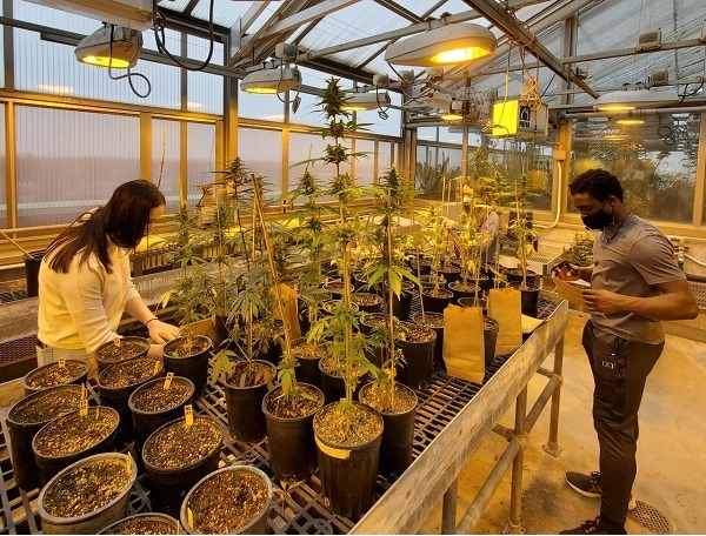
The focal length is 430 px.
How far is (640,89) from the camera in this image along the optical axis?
3949 millimetres

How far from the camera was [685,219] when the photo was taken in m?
4.95

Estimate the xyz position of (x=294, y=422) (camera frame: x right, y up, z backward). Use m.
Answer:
(-0.16, -0.42, -1.15)

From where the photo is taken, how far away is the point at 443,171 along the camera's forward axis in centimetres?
723

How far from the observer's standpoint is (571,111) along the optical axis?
534 cm

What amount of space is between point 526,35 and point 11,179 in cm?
374

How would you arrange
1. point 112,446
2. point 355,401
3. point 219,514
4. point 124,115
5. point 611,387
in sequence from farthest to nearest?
1. point 124,115
2. point 611,387
3. point 355,401
4. point 112,446
5. point 219,514

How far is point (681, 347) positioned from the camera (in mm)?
4293

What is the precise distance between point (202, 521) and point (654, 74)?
4.95 m

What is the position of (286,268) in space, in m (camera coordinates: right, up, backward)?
(-0.26, 0.00, -1.64)

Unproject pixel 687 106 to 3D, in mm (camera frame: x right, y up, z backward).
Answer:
(3644, 1761, -4633)

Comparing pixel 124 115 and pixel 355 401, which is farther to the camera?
pixel 124 115

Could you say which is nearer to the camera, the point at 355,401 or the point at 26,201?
the point at 355,401

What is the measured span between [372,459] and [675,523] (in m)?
2.03

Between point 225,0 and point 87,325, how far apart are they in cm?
386

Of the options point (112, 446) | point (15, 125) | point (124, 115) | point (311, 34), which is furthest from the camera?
point (311, 34)

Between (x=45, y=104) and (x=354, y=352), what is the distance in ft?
11.5

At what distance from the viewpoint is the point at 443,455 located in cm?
121

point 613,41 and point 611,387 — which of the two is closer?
point 611,387

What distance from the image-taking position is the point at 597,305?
174 cm

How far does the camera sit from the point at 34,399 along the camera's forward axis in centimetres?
120

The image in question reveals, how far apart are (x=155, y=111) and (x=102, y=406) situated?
3545 millimetres

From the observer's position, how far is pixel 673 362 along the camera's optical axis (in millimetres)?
3949
